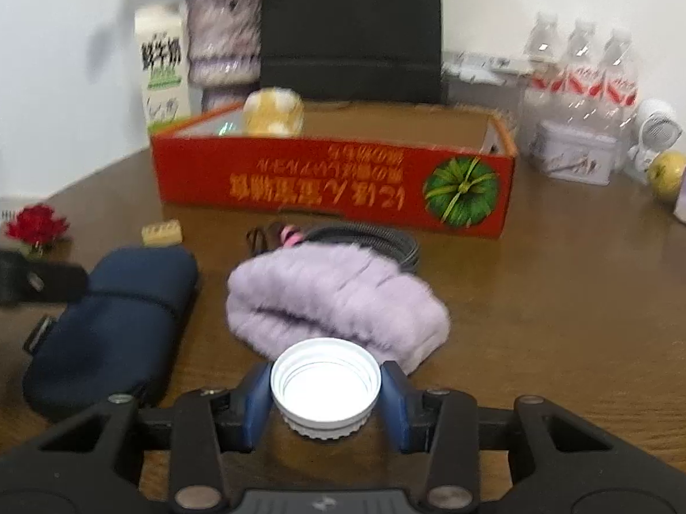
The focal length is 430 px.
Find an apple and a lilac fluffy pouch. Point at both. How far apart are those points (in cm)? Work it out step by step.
Apple: pixel (671, 172), depth ≈ 39.3 cm
Lilac fluffy pouch: pixel (334, 302), depth ≈ 17.7 cm
Difference across the image ≈ 44.6 cm
Depth difference = 39.3 − 17.7 = 21.6 cm
Total distance = √(difference across the image² + depth difference²) = √(44.6² + 21.6²) = 49.6 cm
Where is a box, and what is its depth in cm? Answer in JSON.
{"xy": [334, 187], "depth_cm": 34.2}
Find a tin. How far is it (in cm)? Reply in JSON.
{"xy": [576, 152], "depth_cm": 46.2}
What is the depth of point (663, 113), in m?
0.444
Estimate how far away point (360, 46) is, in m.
0.500
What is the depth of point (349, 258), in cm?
19.9
